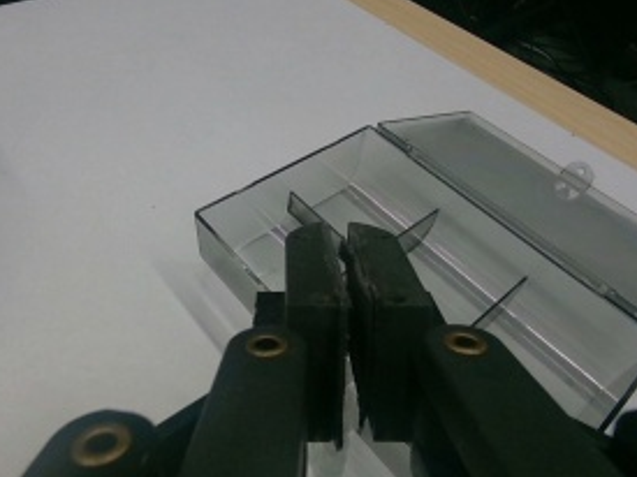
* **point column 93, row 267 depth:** 0.26 m
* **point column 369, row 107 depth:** 0.39 m
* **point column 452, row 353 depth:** 0.07 m
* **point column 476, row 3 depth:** 1.74 m
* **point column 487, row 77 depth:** 0.47 m
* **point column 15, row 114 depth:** 0.34 m
